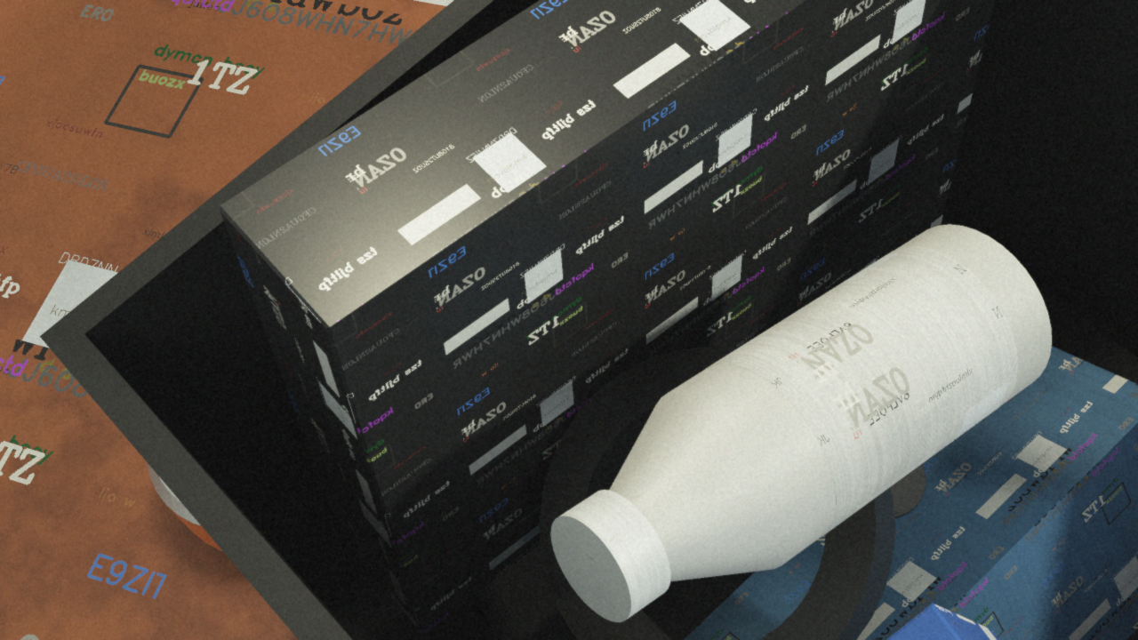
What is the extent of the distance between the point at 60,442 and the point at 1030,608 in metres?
0.404

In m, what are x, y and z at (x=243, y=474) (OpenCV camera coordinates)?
(-0.105, 0.050, 0.546)

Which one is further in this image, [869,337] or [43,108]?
[43,108]

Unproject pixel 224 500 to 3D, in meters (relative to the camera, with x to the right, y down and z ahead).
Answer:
(-0.086, 0.045, 0.423)

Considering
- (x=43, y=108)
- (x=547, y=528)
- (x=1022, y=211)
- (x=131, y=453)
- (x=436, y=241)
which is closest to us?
(x=436, y=241)

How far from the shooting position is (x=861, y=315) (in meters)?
0.444

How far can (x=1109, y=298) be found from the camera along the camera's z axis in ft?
2.016

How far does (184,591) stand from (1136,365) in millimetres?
374

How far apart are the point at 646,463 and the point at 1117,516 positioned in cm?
18.8

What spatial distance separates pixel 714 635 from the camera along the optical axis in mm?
535

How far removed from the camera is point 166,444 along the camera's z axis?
434 millimetres

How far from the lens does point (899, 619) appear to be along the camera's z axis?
505 millimetres

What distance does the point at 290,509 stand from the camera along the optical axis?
57.7cm

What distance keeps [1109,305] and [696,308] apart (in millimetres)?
178

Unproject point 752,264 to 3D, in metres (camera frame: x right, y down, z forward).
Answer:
(0.059, -0.018, 0.541)

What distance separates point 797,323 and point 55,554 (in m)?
0.368

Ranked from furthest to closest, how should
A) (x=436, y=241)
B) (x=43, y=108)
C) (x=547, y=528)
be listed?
1. (x=43, y=108)
2. (x=547, y=528)
3. (x=436, y=241)

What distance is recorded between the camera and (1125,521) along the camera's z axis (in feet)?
1.738

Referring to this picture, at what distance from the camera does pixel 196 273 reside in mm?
473

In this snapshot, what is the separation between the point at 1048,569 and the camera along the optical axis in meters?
0.517

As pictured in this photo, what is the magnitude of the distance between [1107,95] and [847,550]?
168mm

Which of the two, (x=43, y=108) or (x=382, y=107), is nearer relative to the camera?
(x=382, y=107)
